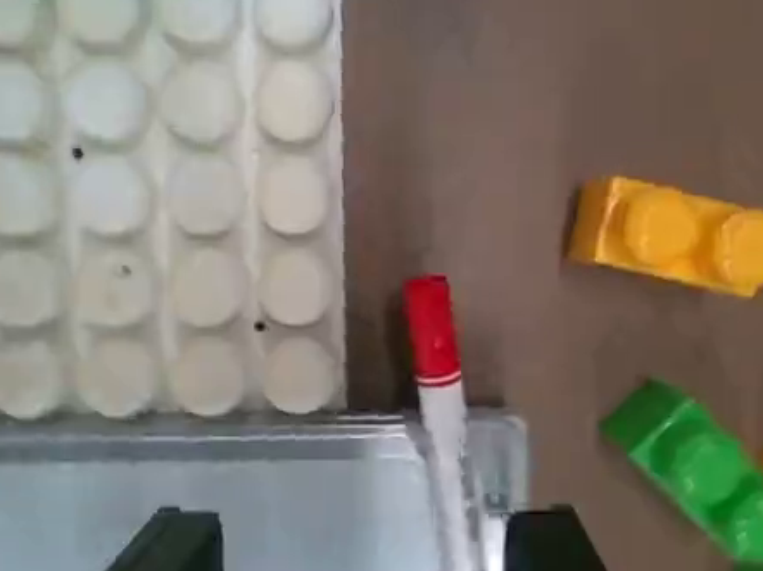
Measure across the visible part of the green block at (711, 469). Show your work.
Actual size ≈ 3.0 cm
Opposite edges: (679, 504), (737, 443)
Size in the image = √((737 - 679)² + (504 - 443)²) = 84 px
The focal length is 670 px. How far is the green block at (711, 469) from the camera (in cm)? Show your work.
Distance from the camera = focal length · actual size / size in the image = 670 · 3.0 / 84 = 23.9 cm
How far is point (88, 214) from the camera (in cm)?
22.3
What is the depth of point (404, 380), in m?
0.273
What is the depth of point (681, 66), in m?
0.266
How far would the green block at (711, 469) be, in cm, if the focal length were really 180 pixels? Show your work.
Distance from the camera = focal length · actual size / size in the image = 180 · 3.0 / 84 = 6.4 cm
